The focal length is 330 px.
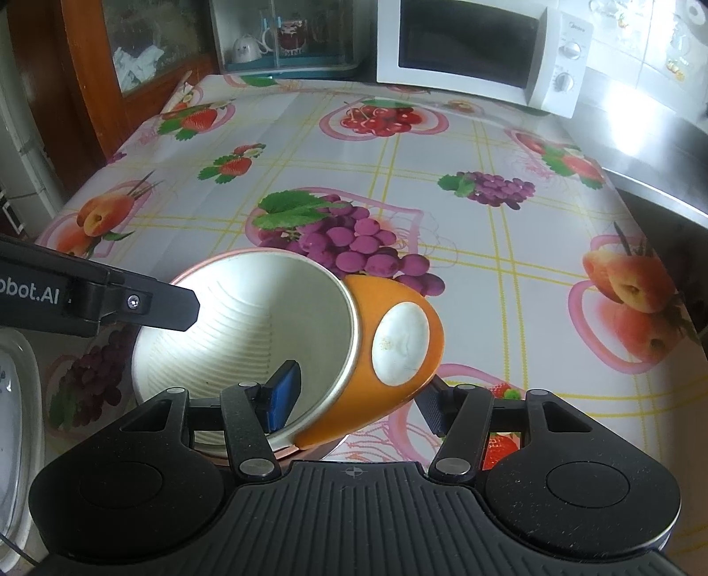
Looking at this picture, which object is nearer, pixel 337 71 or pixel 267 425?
pixel 267 425

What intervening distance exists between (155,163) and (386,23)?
0.47 metres

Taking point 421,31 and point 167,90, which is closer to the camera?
point 421,31

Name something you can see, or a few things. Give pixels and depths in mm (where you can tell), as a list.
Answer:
- flowered white plate [13,398]
- orange bowl [400,297]: 133 mm

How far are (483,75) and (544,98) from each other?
13.5 cm

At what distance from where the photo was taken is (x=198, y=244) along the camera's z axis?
0.28m

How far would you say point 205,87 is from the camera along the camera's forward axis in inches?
23.42

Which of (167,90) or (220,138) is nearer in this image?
(220,138)

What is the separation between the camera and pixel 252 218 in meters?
0.29

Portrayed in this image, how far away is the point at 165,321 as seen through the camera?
105 millimetres

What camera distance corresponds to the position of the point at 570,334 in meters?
0.21

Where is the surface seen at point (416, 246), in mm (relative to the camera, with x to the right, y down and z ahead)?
(50, -39, 270)

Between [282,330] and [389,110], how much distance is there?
415 mm

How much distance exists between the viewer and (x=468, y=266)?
25.6 centimetres

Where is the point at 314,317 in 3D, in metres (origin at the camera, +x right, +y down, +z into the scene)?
(-0.019, 0.011, 0.152)

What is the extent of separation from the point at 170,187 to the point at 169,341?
0.941 ft

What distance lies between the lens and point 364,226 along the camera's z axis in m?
0.28

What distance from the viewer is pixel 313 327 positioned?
0.499 feet
